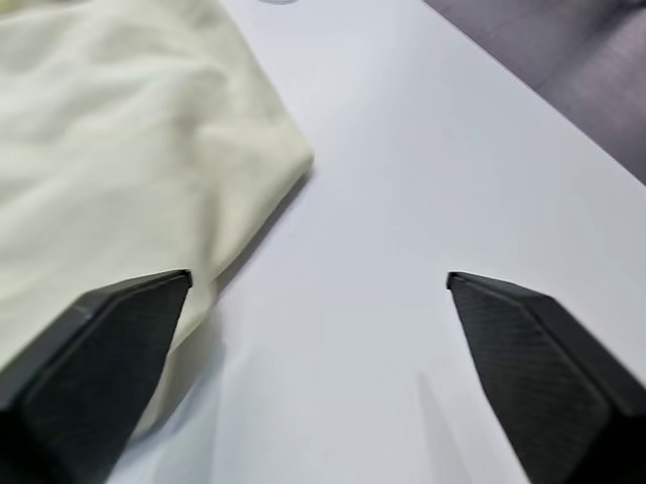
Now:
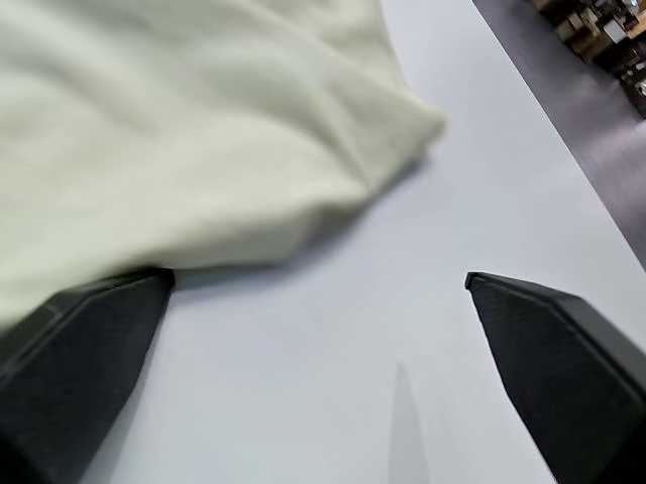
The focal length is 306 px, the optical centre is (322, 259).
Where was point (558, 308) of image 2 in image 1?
on the gripper
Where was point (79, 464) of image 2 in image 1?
on the gripper
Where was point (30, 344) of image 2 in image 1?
on the gripper
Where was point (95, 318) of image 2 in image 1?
on the gripper
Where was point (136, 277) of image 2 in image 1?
on the gripper
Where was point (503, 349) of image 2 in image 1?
on the gripper
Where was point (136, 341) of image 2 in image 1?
on the gripper
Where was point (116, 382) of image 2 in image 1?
on the gripper
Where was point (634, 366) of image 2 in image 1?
on the gripper
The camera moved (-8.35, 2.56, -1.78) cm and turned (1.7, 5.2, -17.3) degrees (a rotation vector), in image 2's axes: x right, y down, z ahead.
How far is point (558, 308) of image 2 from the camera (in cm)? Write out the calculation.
Match in image 1: it moves with the camera, so can't triangulate
Depth by eye ≈ 6.3 cm
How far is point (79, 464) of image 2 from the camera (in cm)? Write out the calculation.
Match in image 1: it moves with the camera, so can't triangulate
Depth by eye ≈ 6.1 cm
